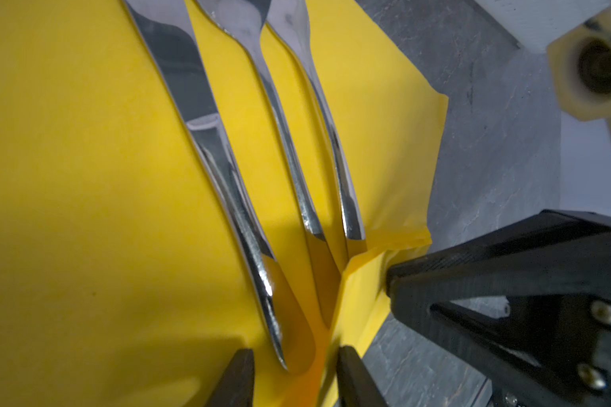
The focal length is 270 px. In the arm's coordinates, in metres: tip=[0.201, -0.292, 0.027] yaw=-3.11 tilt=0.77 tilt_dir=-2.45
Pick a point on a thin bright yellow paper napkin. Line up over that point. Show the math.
Thin bright yellow paper napkin: at (81, 306)
Spot straight below the gripper: (273, 354)
Error right in the picture: about -0.057 m
Error up in the picture: about 0.029 m
Picture right, in the arm's axes = (cos(yaw), sin(yaw)) = (cos(-3.11), sin(-3.11)) = (-1.000, -0.032)
Picture up, in the arm's axes = (-sin(yaw), cos(yaw)) = (0.032, -1.000)
Move = error right * picture right + error up * picture up = -0.057 * (-1.000, -0.032) + 0.029 * (0.032, -1.000) = (0.058, -0.027) m
Goal = tip + move = (0.201, -0.292) + (0.058, -0.027) = (0.259, -0.319) m
Length of the move = sqrt(0.058^2 + (-0.027)^2) = 0.064 m
Lined up before the move (within 0.02 m)? 0.064 >= 0.02, so no
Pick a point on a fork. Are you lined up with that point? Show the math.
Fork: at (287, 15)
Spot straight below the gripper: (273, 354)
Error right in the picture: about 0.005 m
Error up in the picture: about 0.119 m
Picture right, in the arm's axes = (cos(yaw), sin(yaw)) = (cos(-3.11), sin(-3.11)) = (-1.000, -0.032)
Picture up, in the arm's axes = (-sin(yaw), cos(yaw)) = (0.032, -1.000)
Move = error right * picture right + error up * picture up = 0.005 * (-1.000, -0.032) + 0.119 * (0.032, -1.000) = (-0.001, -0.119) m
Goal = tip + move = (0.201, -0.292) + (-0.001, -0.119) = (0.200, -0.411) m
Length of the move = sqrt((-0.001)^2 + (-0.119)^2) = 0.119 m
Lined up (within 0.02 m)? 0.119 >= 0.02, so no
